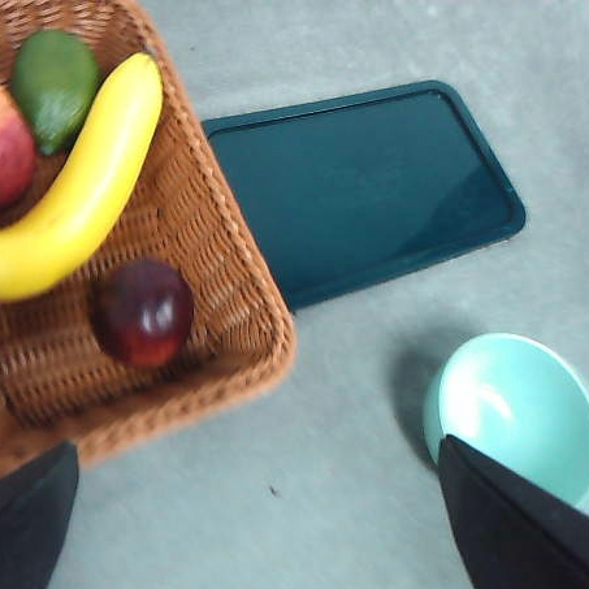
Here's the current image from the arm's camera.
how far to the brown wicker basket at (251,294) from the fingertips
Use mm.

239 mm.

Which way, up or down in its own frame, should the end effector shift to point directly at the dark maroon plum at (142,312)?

Down.

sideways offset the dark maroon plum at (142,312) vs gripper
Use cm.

Left 6.5 cm.

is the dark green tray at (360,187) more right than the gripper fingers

Yes.

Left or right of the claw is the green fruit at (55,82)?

Left.

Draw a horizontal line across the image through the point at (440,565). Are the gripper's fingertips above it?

Yes.

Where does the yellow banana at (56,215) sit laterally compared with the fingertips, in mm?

Left 119 mm.

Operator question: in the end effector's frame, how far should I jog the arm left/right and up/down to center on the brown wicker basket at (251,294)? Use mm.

Left 7 mm / down 44 mm.

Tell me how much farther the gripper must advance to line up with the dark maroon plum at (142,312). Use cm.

19.3 cm.

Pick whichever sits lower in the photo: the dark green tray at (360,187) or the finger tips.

The finger tips.

